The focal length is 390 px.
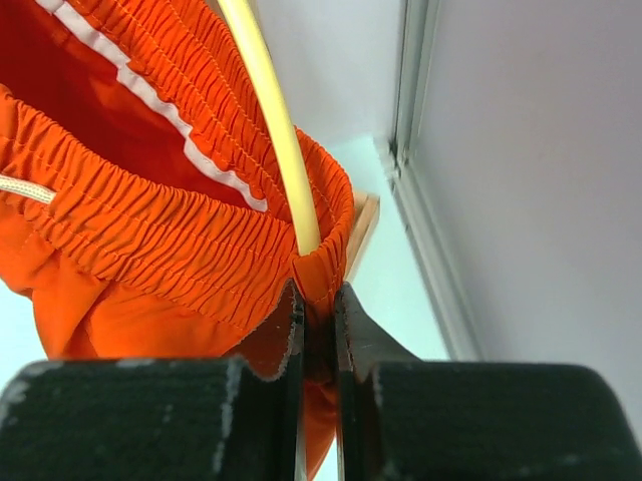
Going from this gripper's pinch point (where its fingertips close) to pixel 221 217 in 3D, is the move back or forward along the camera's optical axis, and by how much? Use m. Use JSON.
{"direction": "forward", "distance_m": 0.021}

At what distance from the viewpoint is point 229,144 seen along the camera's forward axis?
19.6 cm

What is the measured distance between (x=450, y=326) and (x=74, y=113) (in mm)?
423

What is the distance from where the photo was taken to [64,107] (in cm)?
19.8

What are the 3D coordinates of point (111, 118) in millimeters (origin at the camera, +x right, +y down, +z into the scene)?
(-112, -65, 203)

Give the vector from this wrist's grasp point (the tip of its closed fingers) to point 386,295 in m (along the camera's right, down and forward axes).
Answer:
(0.078, 0.048, 0.343)

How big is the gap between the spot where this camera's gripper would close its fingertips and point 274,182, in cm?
6.6

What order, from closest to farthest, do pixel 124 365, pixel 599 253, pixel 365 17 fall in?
pixel 124 365 < pixel 599 253 < pixel 365 17

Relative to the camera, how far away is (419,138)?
57.1 centimetres

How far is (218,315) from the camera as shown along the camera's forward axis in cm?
18.2

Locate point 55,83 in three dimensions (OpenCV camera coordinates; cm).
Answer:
(-13.4, -7.9, 19.2)

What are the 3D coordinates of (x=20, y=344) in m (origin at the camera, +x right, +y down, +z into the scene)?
(-0.405, 0.134, 0.515)

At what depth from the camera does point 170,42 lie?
0.614 feet

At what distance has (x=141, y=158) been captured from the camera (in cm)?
21.1

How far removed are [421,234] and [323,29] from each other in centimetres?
28.5

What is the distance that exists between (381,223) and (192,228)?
390 millimetres

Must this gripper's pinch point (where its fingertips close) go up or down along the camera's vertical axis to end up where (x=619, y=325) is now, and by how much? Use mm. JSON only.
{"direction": "down", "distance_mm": 35}

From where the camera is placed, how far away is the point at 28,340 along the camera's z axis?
20.31 inches

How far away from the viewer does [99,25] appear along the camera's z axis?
0.612ft

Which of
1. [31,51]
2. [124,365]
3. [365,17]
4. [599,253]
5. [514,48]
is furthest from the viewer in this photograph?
[365,17]

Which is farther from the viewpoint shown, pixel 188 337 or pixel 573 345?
pixel 573 345

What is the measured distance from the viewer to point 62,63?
0.189m

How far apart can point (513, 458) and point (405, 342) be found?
45.5 cm

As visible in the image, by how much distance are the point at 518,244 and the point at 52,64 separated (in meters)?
0.362

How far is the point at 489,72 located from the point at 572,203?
14.0 cm

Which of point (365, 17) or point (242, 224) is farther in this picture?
point (365, 17)

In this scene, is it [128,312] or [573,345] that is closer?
[128,312]
